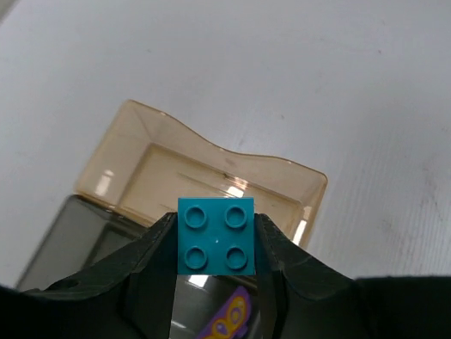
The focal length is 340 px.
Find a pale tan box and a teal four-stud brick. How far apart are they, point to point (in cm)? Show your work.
Pale tan box: pixel (200, 175), depth ~ 29.9 cm
Teal four-stud brick: pixel (216, 235), depth ~ 13.5 cm
Gap in the image plane ~ 3.5 cm
Depth gap = 29.9 - 13.5 = 16.4 cm
Total distance = sqrt(gap in the image plane**2 + depth gap**2) = sqrt(3.5**2 + 16.4**2) = 16.8 cm
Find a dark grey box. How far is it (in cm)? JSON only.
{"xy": [71, 239], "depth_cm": 24.4}
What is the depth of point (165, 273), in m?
0.11
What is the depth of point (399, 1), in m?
0.36
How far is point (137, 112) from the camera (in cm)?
25.7
